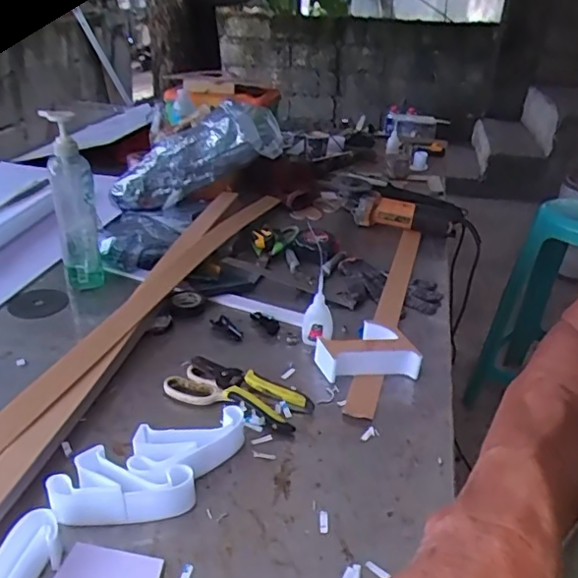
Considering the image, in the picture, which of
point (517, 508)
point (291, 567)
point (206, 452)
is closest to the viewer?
point (517, 508)

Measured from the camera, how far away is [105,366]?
725 millimetres

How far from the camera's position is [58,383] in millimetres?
685

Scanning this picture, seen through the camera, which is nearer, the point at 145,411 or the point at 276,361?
the point at 145,411

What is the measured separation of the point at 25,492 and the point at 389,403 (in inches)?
17.20

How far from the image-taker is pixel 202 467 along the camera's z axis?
0.600m

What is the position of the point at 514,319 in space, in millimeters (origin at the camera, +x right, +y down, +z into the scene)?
(767, 105, 1913)

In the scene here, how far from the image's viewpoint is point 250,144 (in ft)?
4.007

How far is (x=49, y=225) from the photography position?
106.1 cm

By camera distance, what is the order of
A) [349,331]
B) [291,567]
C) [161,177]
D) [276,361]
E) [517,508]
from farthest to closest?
[161,177]
[349,331]
[276,361]
[291,567]
[517,508]

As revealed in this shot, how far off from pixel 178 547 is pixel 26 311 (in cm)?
50.4

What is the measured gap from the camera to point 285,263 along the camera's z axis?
3.528 ft

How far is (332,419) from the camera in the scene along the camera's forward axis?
702 mm

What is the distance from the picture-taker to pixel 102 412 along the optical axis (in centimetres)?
69.3

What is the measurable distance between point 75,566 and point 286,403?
0.299m

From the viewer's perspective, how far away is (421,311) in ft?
3.158

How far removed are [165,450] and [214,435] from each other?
5.4 cm

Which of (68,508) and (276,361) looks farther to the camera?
(276,361)

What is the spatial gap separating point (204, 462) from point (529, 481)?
41.7 cm

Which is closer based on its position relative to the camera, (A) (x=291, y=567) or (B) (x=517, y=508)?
(B) (x=517, y=508)

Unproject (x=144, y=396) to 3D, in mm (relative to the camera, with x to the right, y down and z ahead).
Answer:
(-185, 137, 718)

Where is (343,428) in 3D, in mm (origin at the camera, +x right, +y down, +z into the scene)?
(67, 171, 690)

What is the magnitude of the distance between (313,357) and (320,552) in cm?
32.2
